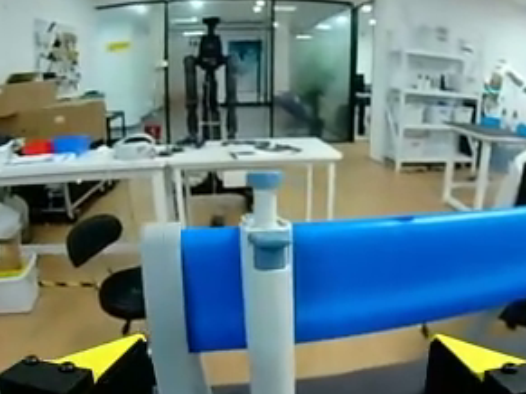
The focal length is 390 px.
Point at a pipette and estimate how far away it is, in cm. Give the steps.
Pixel: (270, 291)
Opposite edges: (246, 341), (293, 340)
Size in the image = sqrt((293 - 246)**2 + (341 - 340)**2) = 47 px
Physical size ~ 2.3 cm
Distance = focal length * physical size / size in the image = 390 * 2.3 / 47 = 19.1 cm
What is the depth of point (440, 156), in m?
4.52
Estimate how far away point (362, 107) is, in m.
5.95
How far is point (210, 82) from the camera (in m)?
2.92
